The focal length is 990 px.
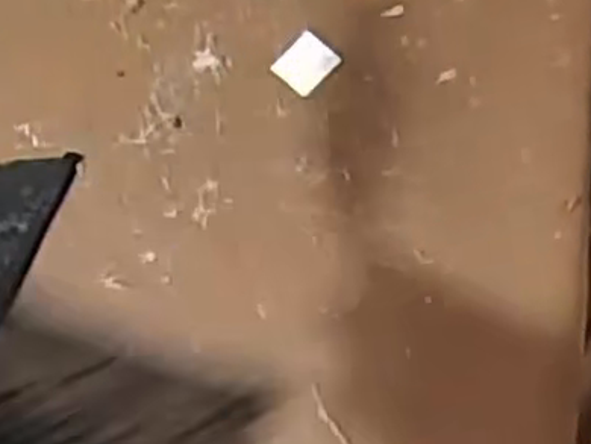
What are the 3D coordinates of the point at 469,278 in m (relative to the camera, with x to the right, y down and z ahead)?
(0.065, 0.021, 0.368)

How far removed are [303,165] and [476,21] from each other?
0.095 m

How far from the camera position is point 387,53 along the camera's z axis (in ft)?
1.346

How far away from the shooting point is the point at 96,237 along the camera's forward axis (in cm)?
39.8

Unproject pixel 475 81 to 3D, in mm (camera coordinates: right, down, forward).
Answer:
(73, -57, 399)

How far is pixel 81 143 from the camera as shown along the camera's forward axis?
417mm

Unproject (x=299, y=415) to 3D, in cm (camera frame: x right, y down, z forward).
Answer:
(0.2, 7.0, 36.2)

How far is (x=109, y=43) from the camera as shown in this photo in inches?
17.04

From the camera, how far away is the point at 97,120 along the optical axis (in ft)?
1.377

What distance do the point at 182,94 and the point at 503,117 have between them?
0.433 feet

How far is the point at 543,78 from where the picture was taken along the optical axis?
1.285 ft

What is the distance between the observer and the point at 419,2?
0.414 m

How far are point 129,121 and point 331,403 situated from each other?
5.68 inches

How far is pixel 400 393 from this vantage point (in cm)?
35.5

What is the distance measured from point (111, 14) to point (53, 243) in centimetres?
10.6

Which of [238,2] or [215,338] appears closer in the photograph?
[215,338]

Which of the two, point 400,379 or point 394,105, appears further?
point 394,105

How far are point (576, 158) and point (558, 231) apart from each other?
3.1 centimetres

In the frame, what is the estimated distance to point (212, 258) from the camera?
39.1cm

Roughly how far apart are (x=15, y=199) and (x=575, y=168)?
219 mm

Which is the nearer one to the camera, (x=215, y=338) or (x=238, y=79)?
(x=215, y=338)
